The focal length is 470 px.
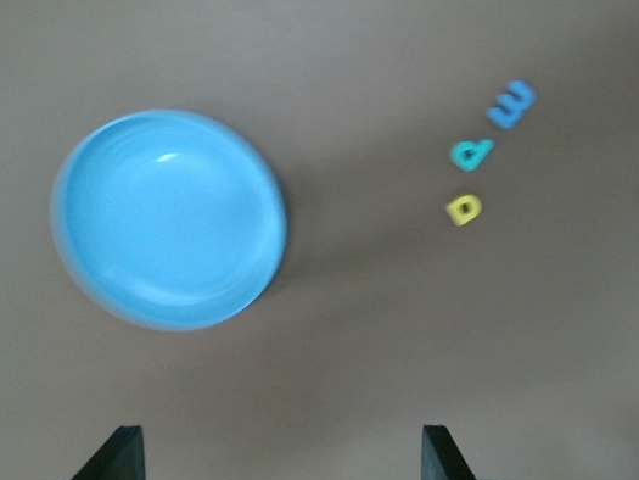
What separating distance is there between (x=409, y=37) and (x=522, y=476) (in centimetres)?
49.3

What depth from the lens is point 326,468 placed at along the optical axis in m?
0.525

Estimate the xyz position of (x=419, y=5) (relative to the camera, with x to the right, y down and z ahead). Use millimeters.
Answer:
(82, -192, 392)

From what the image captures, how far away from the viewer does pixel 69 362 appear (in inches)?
18.74

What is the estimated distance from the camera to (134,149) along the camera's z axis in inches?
16.04

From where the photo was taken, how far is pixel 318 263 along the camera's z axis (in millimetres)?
454

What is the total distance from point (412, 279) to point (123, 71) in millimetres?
320

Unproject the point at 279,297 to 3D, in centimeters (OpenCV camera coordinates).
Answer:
(-4.0, 5.7, 46.3)

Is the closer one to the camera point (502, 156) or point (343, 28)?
point (343, 28)

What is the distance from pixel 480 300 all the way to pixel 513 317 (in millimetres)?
41

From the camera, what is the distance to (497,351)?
489 mm

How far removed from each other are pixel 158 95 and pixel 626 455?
24.77 inches

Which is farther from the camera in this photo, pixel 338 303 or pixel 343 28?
pixel 338 303

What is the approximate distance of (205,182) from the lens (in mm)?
420

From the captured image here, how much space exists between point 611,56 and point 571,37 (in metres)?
0.041

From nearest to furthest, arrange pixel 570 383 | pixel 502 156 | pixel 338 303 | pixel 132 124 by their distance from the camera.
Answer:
pixel 132 124 < pixel 502 156 < pixel 338 303 < pixel 570 383

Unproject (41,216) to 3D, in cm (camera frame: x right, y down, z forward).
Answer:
(-25.7, -2.2, 43.1)

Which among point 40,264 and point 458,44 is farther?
point 40,264

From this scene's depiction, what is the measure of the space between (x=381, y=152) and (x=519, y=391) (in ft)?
0.985

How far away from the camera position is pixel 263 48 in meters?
0.397

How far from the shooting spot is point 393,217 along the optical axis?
444 mm

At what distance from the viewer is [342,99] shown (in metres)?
0.412

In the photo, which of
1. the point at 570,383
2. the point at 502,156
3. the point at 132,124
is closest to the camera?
the point at 132,124
